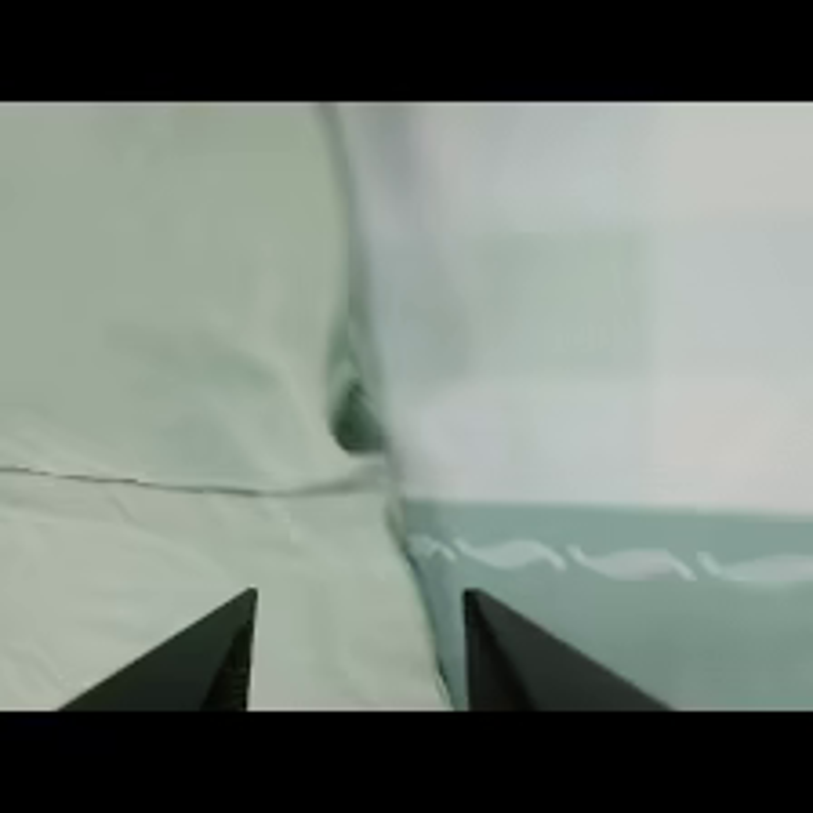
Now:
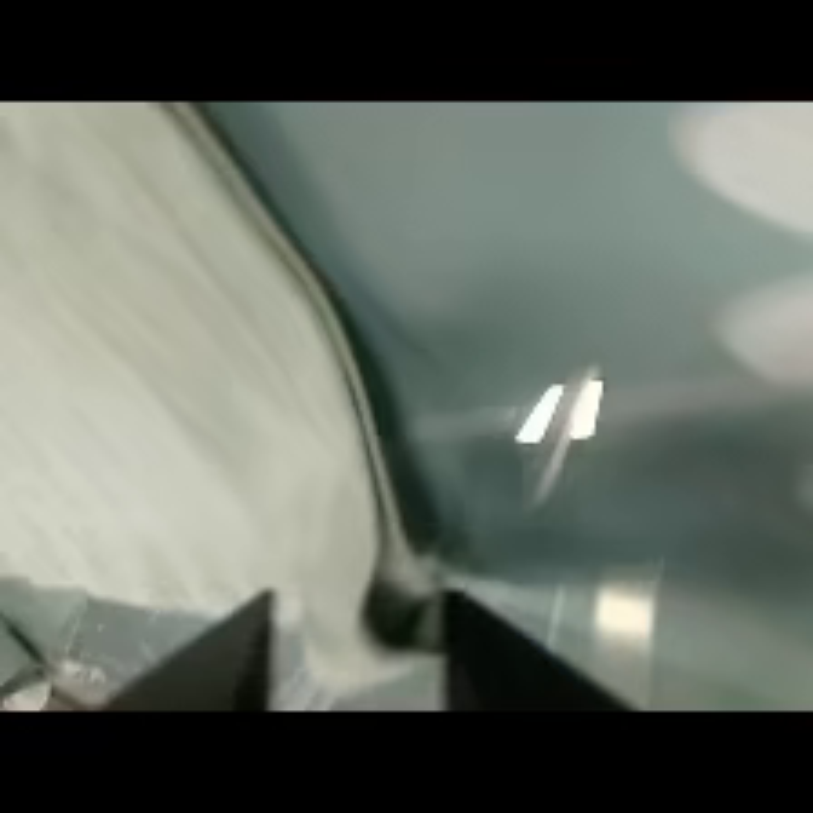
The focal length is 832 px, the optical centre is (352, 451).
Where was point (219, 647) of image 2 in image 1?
on the gripper
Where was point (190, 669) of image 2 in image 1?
on the gripper
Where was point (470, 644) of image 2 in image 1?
on the gripper
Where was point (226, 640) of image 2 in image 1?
on the gripper
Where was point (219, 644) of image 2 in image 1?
on the gripper
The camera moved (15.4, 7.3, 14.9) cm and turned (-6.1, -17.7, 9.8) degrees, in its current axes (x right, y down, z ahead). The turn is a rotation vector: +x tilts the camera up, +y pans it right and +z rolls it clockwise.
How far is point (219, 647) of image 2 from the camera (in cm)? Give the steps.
Match in image 1: it moves with the camera, so can't triangulate
Depth by eye ≈ 15.6 cm
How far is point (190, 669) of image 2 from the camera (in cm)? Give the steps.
Match in image 1: it moves with the camera, so can't triangulate
Depth by eye ≈ 14.5 cm
